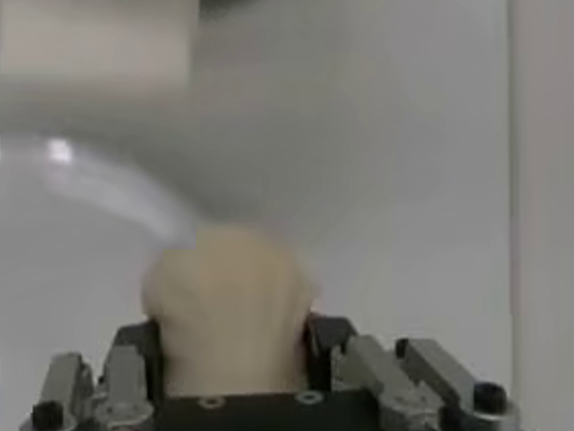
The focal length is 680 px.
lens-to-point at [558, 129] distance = 0.602 metres
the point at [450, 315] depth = 0.569 metres
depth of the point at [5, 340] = 0.437 metres
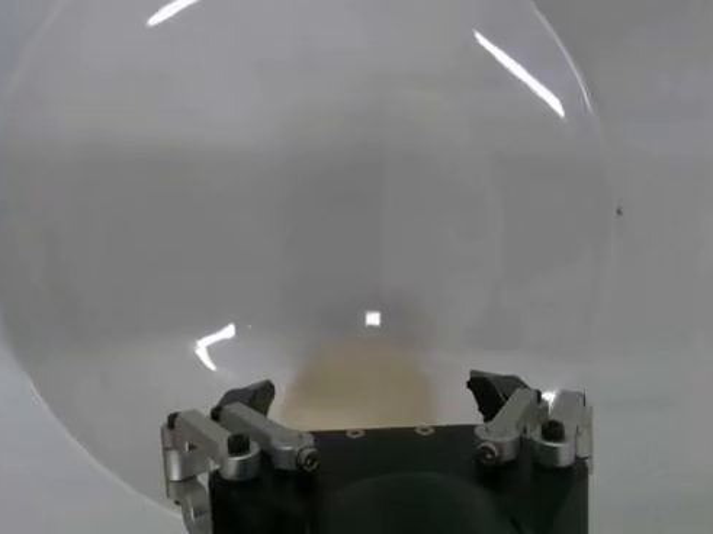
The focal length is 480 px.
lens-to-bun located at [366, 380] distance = 0.263 metres
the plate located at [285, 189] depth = 0.251 metres
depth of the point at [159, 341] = 0.241 metres
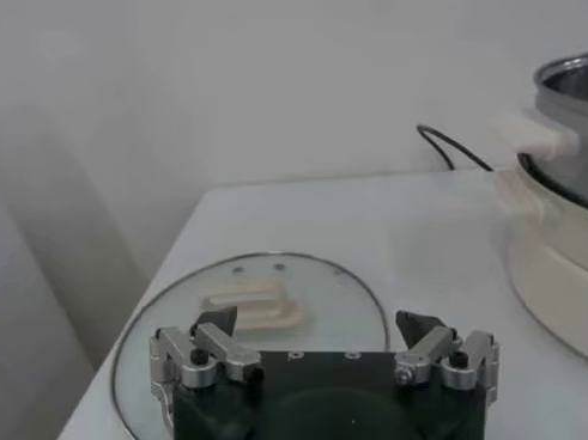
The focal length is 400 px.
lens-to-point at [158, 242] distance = 0.818 metres
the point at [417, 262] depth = 0.493 metres
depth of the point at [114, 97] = 0.672 metres
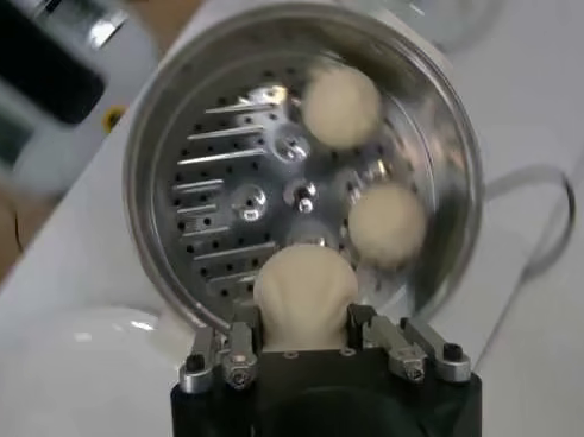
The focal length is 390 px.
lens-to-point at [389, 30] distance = 0.334 metres
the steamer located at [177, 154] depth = 0.368 metres
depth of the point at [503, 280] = 0.580 metres
